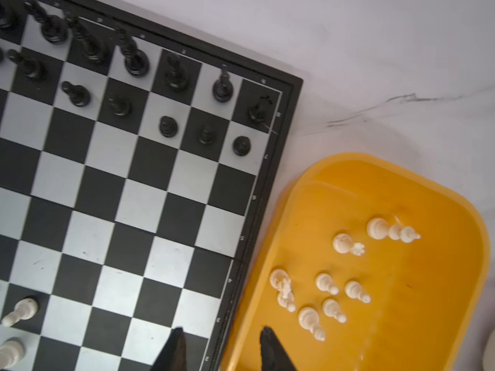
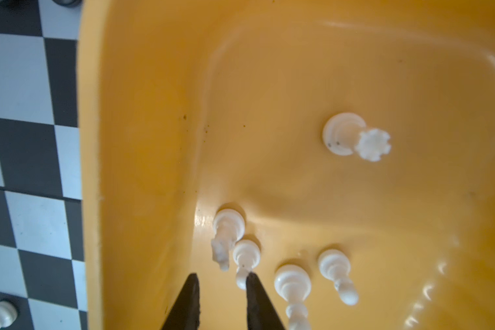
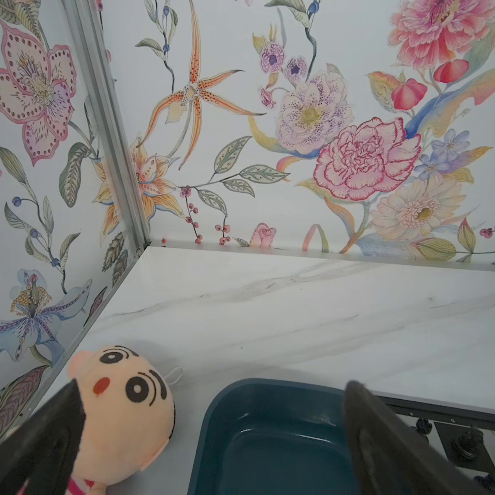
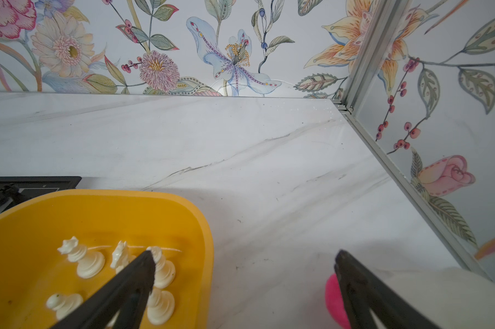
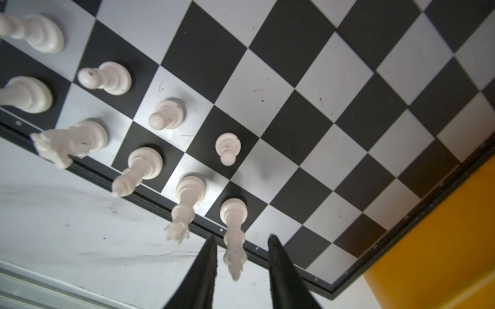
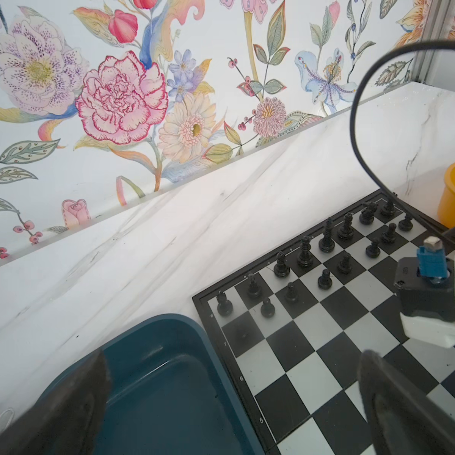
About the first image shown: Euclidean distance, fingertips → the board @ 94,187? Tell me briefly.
About 16.7 centimetres from the board @ 94,187.
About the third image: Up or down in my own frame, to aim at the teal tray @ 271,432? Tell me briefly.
Down, in the image.
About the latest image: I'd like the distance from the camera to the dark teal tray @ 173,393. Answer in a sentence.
It's 26.0 centimetres away.
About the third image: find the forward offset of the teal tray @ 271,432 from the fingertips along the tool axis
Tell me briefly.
Approximately 11.3 centimetres.
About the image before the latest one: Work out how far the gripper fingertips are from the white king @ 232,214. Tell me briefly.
2.5 centimetres, roughly.
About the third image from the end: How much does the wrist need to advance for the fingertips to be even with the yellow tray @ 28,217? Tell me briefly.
Looks like 4.4 centimetres.
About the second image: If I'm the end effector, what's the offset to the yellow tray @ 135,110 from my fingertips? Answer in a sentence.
Travel 2.4 centimetres left, 7.1 centimetres up and 0.2 centimetres forward.
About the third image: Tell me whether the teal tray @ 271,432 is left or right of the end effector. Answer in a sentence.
The answer is right.
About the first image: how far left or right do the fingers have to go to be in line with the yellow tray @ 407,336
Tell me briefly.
Around 17.0 centimetres right.
